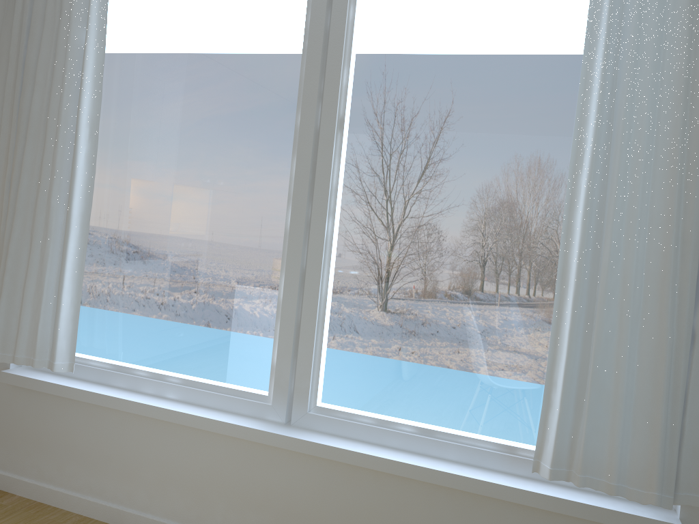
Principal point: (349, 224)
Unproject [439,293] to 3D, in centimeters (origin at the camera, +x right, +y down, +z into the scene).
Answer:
(33, 26, 223)

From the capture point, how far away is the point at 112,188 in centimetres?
271

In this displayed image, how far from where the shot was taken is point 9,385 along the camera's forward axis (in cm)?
275

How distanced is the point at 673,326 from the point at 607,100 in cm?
73

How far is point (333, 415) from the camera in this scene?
233 cm

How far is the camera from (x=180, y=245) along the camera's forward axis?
2590 millimetres

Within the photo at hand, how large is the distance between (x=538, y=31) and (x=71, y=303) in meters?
2.16

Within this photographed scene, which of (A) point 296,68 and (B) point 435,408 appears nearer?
(B) point 435,408

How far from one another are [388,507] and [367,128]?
55.2 inches

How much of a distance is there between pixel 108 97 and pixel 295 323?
135 cm

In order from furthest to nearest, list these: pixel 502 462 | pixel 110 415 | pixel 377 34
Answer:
pixel 110 415
pixel 377 34
pixel 502 462

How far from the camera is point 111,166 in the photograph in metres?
2.72

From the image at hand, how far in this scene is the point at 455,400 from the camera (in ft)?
7.21

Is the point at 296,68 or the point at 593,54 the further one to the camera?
the point at 296,68

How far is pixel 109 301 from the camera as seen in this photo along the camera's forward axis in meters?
2.70

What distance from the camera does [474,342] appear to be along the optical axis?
2183 millimetres

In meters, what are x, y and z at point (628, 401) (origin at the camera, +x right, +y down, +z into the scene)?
(0.84, 0.54, 1.83)

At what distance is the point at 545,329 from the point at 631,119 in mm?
756

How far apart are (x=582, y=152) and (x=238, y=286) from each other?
1414 mm

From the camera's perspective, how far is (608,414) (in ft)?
6.07

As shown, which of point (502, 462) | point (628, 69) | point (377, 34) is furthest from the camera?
point (377, 34)

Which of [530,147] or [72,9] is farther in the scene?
[72,9]

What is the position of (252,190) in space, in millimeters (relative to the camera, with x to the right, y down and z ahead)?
(-400, -137, 2487)
